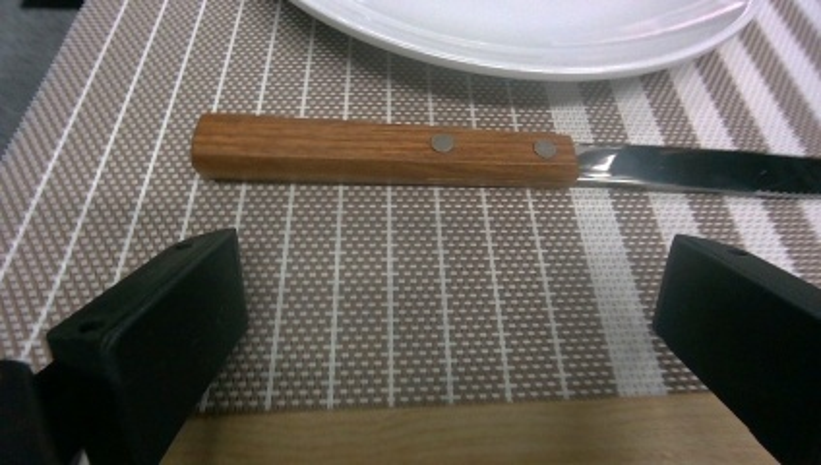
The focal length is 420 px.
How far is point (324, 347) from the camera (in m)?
0.094
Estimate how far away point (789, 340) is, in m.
0.062
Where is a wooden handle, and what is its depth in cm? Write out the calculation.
Pixel: (248, 148)
Edge pixels: (192, 145), (573, 160)
Size in pixels = sqrt((573 - 192)**2 + (160 - 145)**2) = 381 px
Actual size ~ 9.7 cm
Distance from the camera = focal length * actual size / size in pixels = 420 * 9.7 / 381 = 10.7 cm
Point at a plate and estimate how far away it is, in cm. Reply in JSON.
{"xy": [523, 39], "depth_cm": 14.2}
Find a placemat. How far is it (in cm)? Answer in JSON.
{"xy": [440, 295], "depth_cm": 10.1}
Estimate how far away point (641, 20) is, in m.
0.148
